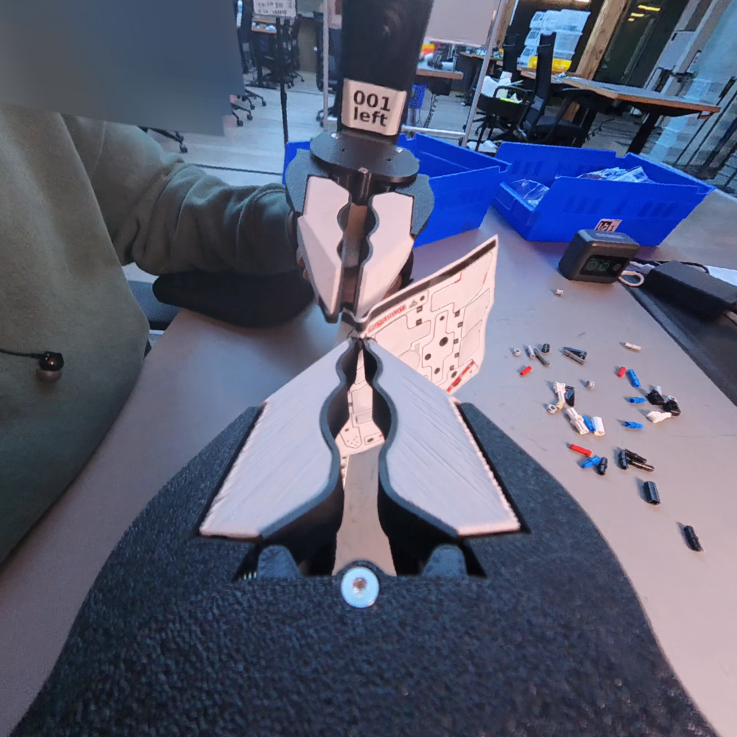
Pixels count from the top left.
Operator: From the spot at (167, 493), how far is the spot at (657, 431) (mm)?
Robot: approximately 383 mm
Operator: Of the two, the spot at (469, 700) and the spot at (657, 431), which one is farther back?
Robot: the spot at (657, 431)
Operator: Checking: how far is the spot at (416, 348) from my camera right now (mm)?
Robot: approximately 164 mm
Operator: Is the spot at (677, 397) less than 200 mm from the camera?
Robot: no
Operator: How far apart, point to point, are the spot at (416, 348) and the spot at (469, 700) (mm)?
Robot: approximately 134 mm
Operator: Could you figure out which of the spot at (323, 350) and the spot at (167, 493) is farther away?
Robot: the spot at (323, 350)
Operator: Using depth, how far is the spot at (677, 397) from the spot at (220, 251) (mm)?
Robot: approximately 494 mm
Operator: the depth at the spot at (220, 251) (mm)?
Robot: approximately 353 mm
